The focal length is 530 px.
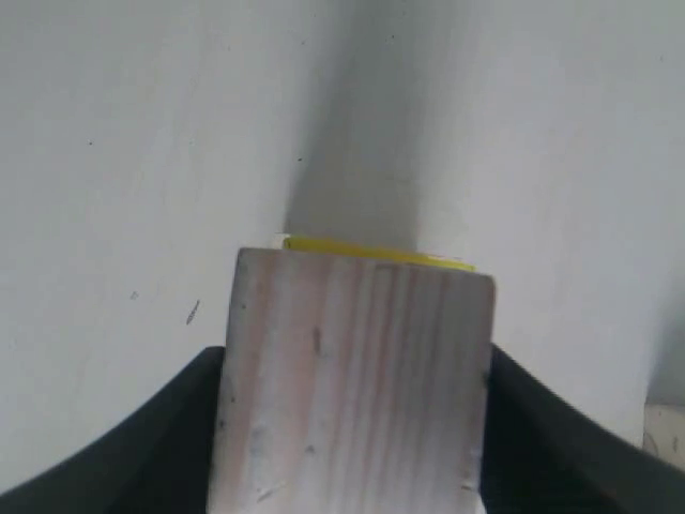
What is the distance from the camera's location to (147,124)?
30.0cm

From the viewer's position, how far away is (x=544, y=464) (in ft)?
0.254

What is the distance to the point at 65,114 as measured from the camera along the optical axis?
0.296m

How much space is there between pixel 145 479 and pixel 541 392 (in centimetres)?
6.4

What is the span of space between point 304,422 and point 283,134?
233 mm

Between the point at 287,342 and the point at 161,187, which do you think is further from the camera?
the point at 161,187

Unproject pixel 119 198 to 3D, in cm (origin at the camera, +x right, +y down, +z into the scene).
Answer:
(-12.3, -2.1, 29.4)

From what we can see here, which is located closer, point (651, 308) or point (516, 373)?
point (516, 373)

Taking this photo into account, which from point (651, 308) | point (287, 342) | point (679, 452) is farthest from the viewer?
point (651, 308)

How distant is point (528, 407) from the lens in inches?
3.41

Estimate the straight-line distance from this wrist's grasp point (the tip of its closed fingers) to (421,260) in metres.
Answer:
0.195

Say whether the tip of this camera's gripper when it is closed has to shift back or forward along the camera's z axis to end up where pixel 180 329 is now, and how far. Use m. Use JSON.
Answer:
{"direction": "forward", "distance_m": 0.171}

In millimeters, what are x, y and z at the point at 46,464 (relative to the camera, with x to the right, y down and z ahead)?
(-155, 120, 280)

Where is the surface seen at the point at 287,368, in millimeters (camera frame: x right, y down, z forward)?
(-10, 24, 95)

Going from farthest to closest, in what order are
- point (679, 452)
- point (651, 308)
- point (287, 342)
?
point (651, 308) → point (679, 452) → point (287, 342)

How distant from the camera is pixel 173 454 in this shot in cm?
8.4

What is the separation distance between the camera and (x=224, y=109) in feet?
1.000

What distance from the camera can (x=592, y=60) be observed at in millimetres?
331

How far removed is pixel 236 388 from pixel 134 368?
0.219 m

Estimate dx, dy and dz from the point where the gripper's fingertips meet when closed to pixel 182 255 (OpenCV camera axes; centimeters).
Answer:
(-9.0, -2.3, 17.5)

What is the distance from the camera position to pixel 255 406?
9.5cm

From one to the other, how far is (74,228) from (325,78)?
165 millimetres

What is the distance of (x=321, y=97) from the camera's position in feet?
1.021

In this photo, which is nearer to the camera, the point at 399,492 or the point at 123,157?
the point at 399,492

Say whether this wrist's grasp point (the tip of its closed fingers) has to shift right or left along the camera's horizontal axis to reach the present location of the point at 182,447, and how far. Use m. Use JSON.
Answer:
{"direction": "left", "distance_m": 0.028}

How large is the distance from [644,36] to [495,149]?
0.124m

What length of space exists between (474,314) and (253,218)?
0.216 metres
